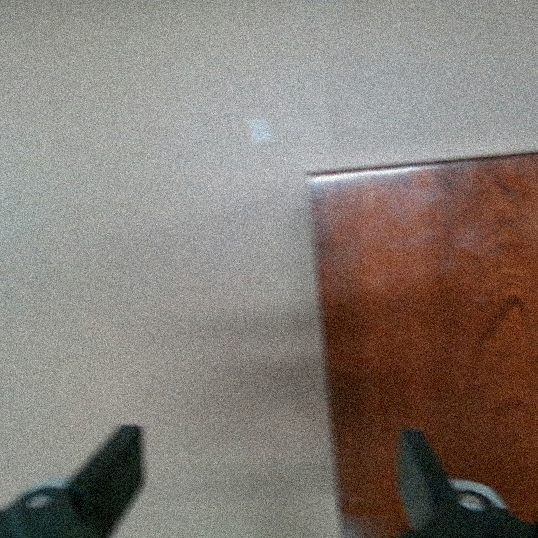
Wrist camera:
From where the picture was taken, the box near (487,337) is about 0.35 metres away.
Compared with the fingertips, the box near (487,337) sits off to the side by 0.16 metres to the right.
